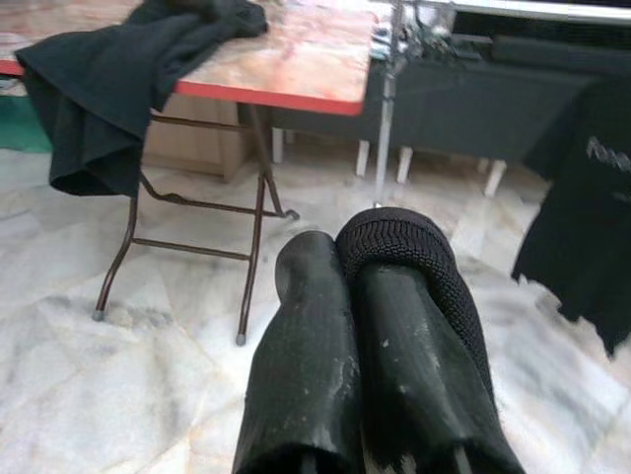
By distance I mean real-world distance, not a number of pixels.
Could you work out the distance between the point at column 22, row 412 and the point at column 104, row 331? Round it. The point at column 104, row 331 lies at a distance from the point at column 22, row 412 of about 24 cm.
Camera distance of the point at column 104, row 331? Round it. From the viewpoint of this photo, the point at column 104, row 331 is 104 cm away.
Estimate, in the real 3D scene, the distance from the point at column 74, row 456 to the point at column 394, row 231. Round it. Taking depth into account, the point at column 74, row 456 and the point at column 394, row 231 are 98 cm apart.
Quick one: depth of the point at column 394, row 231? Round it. From the viewpoint of this photo, the point at column 394, row 231 is 9 cm away.
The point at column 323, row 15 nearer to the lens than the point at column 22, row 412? No
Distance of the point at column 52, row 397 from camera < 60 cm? No
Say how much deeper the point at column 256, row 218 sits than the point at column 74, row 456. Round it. The difference in camera distance, the point at column 256, row 218 minus the point at column 74, row 456, is 29 cm.
